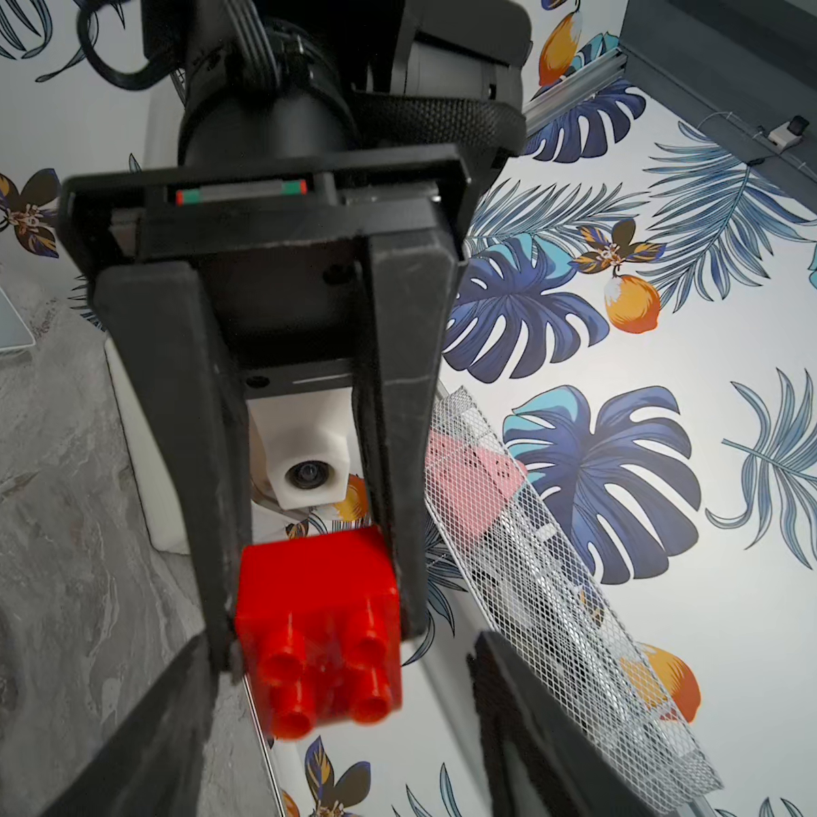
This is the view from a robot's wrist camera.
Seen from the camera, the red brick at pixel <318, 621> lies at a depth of 9.4 cm.
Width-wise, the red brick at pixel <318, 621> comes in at 3.3 cm.
